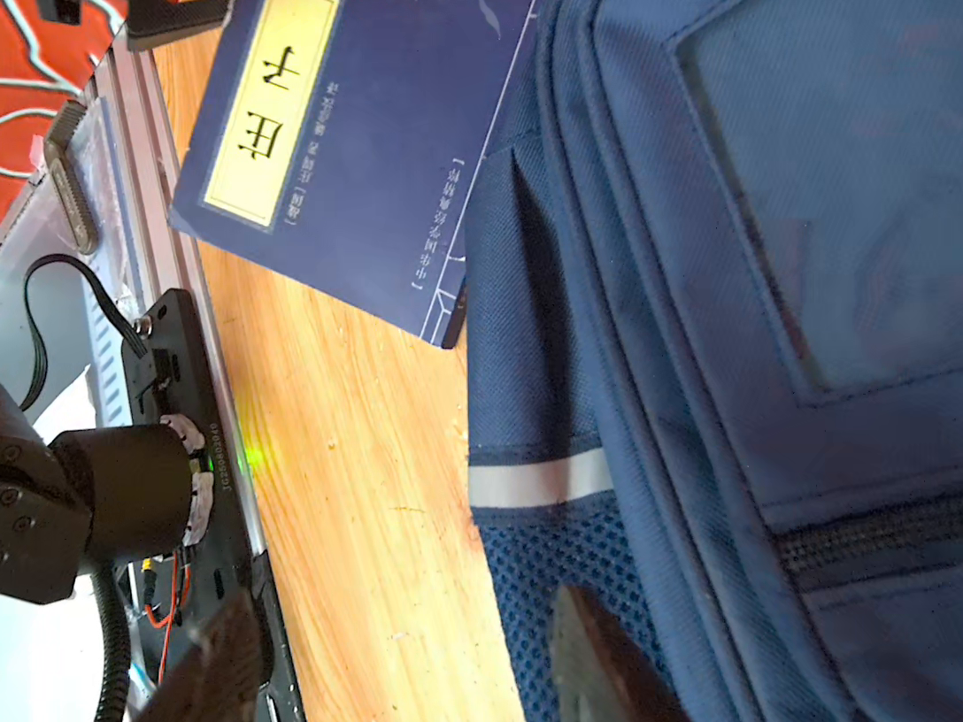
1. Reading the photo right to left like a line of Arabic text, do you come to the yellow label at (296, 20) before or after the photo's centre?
After.
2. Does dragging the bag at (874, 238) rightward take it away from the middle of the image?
Yes.
